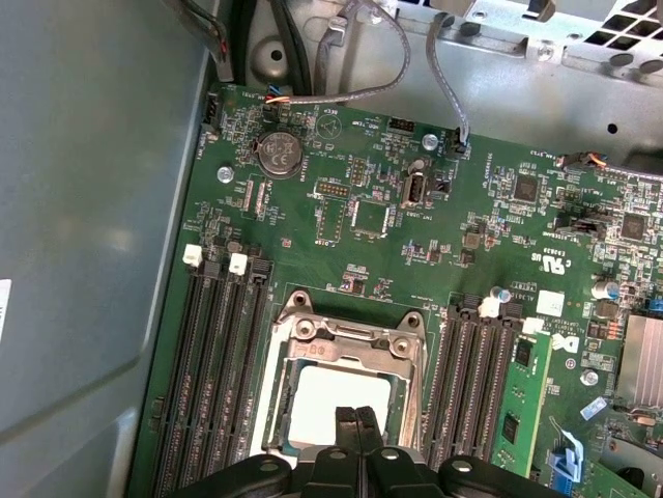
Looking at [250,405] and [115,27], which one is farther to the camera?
[250,405]

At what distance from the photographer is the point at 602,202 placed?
0.673 ft

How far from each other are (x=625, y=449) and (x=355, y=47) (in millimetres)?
227

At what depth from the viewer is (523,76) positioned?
21.9 centimetres

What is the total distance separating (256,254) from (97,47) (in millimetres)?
105

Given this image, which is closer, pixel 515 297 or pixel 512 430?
pixel 512 430

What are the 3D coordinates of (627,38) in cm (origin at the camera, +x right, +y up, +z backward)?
(14.8, 10.8, -20.3)

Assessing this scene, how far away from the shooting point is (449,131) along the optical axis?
0.202 metres

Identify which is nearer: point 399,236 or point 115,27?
point 115,27

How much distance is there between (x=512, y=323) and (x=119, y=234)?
6.59 inches

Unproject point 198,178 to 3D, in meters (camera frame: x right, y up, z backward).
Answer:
(-0.064, 0.036, -0.197)

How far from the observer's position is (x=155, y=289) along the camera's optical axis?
7.41 inches

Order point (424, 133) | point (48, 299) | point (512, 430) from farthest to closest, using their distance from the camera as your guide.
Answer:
point (424, 133) > point (512, 430) > point (48, 299)

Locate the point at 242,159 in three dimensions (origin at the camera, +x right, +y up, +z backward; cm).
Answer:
(-4.3, 4.6, -19.8)

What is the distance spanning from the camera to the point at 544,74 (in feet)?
0.720

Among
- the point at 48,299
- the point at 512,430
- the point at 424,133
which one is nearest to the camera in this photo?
the point at 48,299

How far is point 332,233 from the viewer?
0.199 m

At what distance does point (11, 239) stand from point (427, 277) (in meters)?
0.162

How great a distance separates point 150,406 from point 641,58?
1.010 feet

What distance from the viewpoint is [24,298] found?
100mm

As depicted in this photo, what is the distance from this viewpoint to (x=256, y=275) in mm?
178

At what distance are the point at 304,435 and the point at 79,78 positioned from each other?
16.1 centimetres

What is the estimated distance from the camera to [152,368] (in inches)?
7.64
